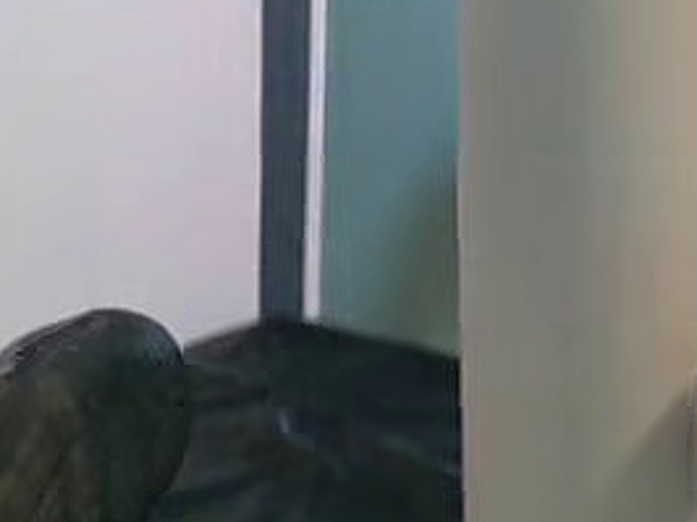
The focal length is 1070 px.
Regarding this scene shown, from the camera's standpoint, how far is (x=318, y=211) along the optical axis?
1025 mm

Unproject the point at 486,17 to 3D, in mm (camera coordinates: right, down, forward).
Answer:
(13, -22, 98)

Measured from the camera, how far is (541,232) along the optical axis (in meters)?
0.098

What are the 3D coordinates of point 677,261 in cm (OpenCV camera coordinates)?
(3.0, 0.0, 9.6)

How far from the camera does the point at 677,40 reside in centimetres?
9.2

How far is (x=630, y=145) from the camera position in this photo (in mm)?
93

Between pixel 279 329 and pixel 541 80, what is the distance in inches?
33.44

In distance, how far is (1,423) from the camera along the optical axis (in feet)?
0.237

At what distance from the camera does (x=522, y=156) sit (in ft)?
0.320

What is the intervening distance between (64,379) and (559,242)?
45 mm

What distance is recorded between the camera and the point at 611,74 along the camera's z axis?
0.304 feet

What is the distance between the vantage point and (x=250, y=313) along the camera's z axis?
995 millimetres

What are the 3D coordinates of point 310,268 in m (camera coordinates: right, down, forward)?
(-0.037, 0.008, 1.044)

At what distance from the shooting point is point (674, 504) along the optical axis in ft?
0.324

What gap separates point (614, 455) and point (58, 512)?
0.168ft
